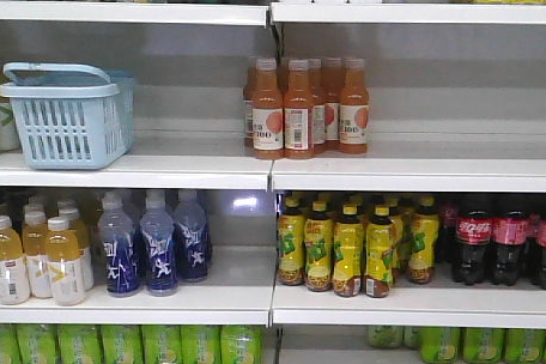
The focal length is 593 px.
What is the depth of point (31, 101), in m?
1.07
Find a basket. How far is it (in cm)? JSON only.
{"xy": [65, 116], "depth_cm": 108.9}
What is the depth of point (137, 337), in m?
1.48
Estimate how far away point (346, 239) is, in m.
1.27
